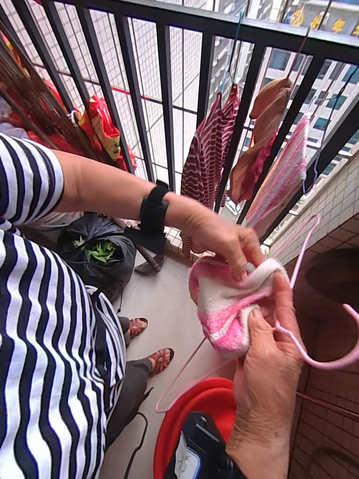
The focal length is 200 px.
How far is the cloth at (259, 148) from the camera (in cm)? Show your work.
Opposite edges: (278, 79), (235, 204)
True span ≈ 35.8 cm
Span in pixels = √((278 - 235)² + (204 - 79)²) = 132 px
Distance from the camera = focal length × true span / span in pixels = 200 × 35.8 / 132 = 54.2 cm
